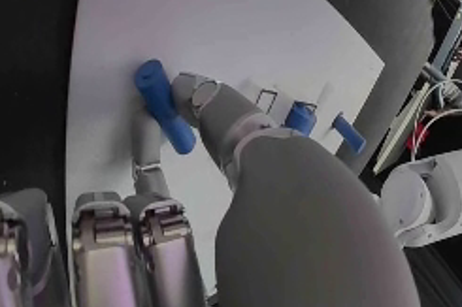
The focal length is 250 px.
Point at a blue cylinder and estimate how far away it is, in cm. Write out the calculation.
Position in the image: (151, 81)
Edge pixels: (144, 65), (186, 153)
Size in the image = sqrt((186 - 144)^2 + (153 - 65)^2) = 98 px
Real size ≈ 4.9 cm
Distance from the camera = focal length * real size / size in the image = 250 * 4.9 / 98 = 12.5 cm
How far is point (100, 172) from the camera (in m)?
0.137
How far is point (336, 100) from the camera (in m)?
0.270
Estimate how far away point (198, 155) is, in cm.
18.1
